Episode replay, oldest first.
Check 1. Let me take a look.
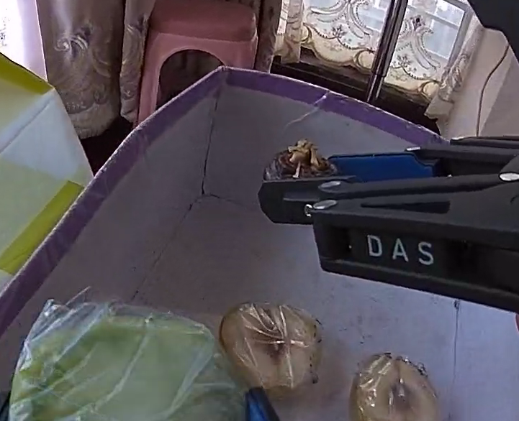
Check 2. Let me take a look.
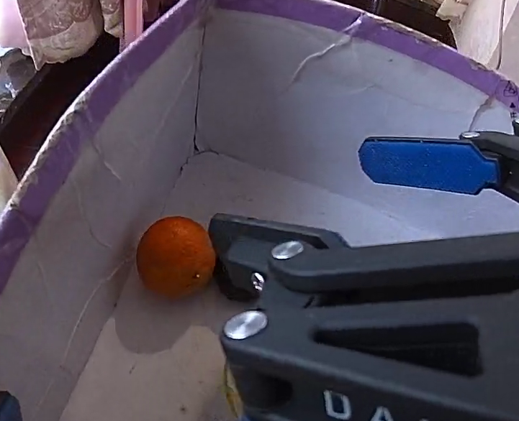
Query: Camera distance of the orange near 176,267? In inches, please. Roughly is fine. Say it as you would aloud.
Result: eight inches
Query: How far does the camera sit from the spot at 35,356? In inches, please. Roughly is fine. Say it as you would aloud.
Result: five inches
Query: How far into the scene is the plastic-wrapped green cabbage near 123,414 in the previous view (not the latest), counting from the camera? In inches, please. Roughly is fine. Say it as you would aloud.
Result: four inches
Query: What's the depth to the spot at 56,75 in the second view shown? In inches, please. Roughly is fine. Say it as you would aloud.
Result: forty-three inches
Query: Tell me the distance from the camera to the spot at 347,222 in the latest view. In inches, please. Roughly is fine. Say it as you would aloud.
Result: ten inches
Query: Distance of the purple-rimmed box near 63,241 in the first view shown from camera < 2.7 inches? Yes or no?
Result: no
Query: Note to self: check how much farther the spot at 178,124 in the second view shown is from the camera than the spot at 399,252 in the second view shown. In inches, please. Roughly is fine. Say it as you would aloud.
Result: six inches
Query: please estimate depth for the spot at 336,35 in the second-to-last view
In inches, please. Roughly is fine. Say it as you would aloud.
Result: sixty-eight inches
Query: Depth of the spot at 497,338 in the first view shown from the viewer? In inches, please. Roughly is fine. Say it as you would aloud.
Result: twelve inches
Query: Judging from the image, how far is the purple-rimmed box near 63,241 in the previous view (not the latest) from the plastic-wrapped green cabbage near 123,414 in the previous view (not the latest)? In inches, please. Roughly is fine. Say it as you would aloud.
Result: four inches
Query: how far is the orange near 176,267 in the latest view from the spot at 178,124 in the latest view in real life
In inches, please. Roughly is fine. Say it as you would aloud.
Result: three inches
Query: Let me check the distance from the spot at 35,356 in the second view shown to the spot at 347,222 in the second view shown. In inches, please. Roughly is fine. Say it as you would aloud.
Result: eight inches
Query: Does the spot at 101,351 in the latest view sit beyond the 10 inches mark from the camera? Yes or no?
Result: no
